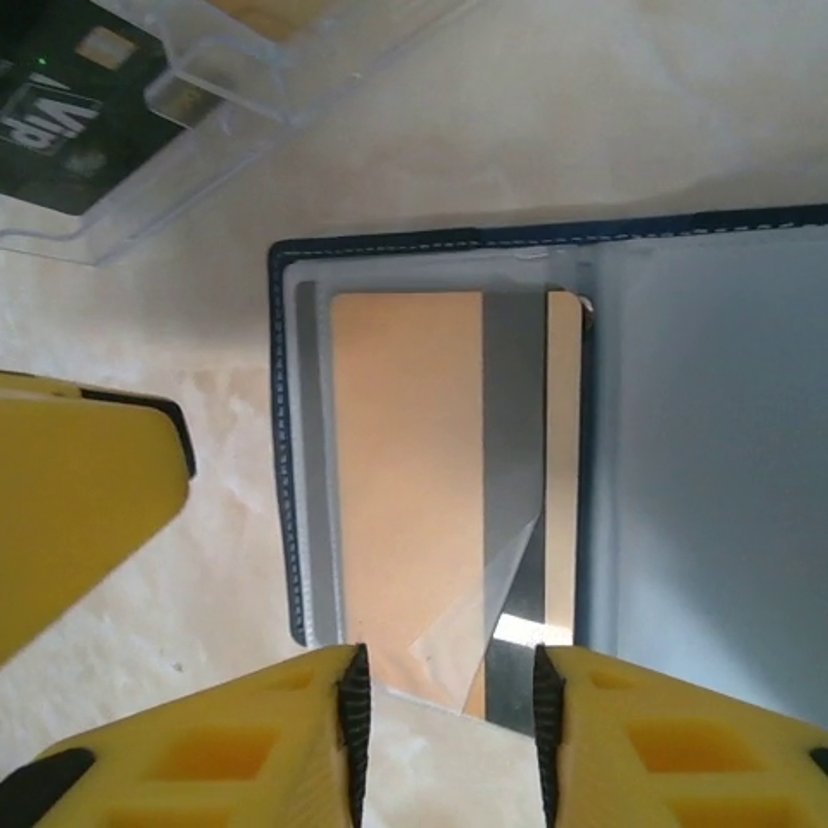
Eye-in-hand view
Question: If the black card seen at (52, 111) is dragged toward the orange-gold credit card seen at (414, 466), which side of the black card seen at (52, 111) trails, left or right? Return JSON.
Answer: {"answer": "left"}

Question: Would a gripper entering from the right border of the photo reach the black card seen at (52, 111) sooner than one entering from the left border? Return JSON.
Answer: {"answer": "no"}

